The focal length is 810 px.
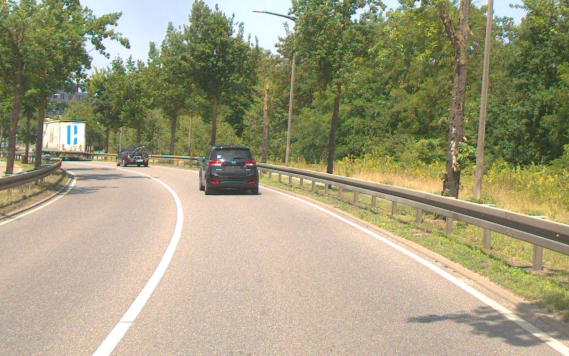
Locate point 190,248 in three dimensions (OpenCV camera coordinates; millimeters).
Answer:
(-1487, 1067, 12854)

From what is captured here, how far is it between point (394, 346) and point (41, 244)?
8.48 metres

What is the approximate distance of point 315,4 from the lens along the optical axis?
26757mm

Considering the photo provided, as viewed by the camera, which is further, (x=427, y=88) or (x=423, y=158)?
(x=427, y=88)

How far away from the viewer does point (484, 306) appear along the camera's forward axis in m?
8.05

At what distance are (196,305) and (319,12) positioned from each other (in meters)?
19.8

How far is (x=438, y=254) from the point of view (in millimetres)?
11684

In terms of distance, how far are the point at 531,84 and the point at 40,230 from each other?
29736 mm

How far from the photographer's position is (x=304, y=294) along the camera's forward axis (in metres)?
8.78

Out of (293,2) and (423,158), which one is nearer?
(293,2)

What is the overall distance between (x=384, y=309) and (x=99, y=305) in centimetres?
285

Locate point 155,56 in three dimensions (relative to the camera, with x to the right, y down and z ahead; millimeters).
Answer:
(-9867, -8908, 61841)

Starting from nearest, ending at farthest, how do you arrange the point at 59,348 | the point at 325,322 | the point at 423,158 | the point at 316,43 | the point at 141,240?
the point at 59,348 → the point at 325,322 → the point at 141,240 → the point at 316,43 → the point at 423,158

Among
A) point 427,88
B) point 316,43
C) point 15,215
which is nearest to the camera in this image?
point 15,215

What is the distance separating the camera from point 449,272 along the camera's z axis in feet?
33.9

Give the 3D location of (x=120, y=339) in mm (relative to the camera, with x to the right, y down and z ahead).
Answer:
(-1363, 1276, 6801)

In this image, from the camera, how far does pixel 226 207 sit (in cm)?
2079

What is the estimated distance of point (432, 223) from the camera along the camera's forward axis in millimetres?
16035

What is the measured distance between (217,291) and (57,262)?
10.3ft

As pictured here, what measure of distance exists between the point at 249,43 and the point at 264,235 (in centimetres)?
3861

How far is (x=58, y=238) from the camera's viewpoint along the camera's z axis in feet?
47.1

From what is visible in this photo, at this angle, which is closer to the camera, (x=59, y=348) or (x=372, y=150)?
(x=59, y=348)

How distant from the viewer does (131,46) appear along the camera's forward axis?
36961 millimetres
